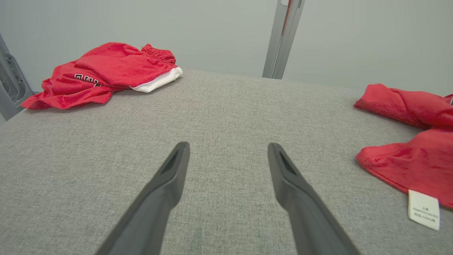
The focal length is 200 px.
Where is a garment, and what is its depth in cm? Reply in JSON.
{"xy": [114, 68], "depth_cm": 28.5}
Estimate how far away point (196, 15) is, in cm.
59.7
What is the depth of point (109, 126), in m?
0.23
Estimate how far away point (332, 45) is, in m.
0.62
